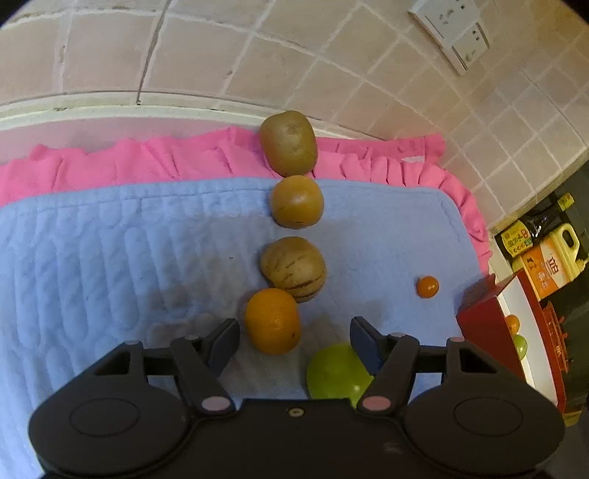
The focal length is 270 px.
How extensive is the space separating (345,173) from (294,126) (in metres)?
0.11

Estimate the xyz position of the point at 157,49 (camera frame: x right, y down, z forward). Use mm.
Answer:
(-109, -161, 148)

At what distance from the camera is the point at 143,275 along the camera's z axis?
14.5 cm

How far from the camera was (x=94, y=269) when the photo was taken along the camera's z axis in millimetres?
128

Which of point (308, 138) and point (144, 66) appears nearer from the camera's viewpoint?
point (144, 66)

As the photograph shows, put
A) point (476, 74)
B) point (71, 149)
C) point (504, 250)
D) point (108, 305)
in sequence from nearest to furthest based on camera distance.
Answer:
point (108, 305)
point (71, 149)
point (476, 74)
point (504, 250)

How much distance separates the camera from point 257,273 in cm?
19.0

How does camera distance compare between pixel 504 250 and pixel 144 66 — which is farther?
pixel 504 250

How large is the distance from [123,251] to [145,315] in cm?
4.2

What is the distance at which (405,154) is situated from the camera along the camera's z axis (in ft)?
1.38

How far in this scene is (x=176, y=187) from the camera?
0.19 meters

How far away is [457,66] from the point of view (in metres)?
0.27

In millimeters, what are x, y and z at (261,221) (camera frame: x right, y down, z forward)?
(-27, -27, 216)

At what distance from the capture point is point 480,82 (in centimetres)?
32.0

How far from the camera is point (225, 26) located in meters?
0.16

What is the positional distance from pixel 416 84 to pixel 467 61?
0.10 meters

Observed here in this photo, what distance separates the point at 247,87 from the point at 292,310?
0.688ft

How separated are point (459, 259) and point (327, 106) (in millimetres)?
310

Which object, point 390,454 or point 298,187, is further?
point 298,187

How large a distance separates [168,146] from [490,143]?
0.53m

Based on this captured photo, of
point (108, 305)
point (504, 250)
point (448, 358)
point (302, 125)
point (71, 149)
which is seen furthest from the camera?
point (504, 250)

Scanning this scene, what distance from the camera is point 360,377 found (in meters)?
0.14

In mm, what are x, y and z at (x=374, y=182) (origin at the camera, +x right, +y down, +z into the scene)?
(107, -99, 353)
